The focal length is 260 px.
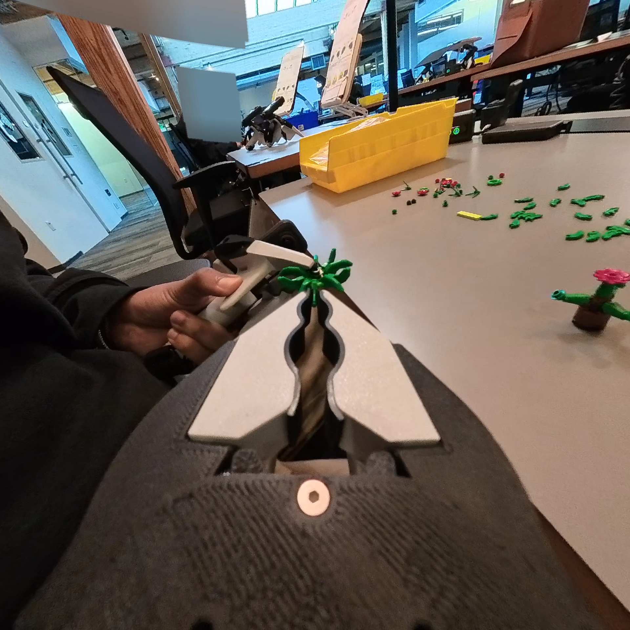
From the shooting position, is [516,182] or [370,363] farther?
[516,182]

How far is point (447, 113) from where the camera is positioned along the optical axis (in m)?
0.530

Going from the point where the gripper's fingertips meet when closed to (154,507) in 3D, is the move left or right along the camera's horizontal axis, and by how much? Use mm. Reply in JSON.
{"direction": "left", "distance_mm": 31}

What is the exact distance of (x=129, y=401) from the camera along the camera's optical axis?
188mm

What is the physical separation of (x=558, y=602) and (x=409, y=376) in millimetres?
48

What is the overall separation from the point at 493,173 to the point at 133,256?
11.821 ft

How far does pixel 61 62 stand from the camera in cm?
420.9

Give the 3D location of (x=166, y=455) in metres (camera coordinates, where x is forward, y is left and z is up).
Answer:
(0.060, 0.034, -0.032)

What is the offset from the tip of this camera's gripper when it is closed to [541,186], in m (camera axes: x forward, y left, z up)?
(0.201, -0.303, 0.157)

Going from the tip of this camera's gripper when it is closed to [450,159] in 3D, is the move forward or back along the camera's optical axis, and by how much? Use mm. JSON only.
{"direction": "forward", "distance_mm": 410}

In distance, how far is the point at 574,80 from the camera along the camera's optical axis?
4.784 feet

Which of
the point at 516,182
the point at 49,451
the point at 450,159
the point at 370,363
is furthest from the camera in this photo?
the point at 450,159

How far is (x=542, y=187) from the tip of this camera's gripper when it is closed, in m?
0.396

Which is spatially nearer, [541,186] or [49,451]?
[49,451]

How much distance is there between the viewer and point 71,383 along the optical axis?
180 mm

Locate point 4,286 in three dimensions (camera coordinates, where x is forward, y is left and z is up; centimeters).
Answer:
(16.9, 19.8, 1.8)

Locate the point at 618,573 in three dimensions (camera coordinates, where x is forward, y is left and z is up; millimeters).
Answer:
(92, -106, -90)

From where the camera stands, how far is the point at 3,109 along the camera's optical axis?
3.268 metres

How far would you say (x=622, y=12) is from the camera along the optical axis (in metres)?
2.426

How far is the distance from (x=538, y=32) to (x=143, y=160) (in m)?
2.388

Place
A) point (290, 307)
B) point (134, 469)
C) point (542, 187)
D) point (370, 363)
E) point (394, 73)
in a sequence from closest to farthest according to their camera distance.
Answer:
1. point (134, 469)
2. point (370, 363)
3. point (290, 307)
4. point (542, 187)
5. point (394, 73)

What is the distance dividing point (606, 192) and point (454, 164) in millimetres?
290

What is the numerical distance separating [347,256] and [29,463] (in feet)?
1.004

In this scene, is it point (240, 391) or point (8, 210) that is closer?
point (240, 391)

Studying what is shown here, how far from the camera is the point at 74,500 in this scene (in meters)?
0.132

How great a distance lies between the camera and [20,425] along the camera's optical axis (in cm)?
14.2

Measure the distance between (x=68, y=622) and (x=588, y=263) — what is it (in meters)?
0.327
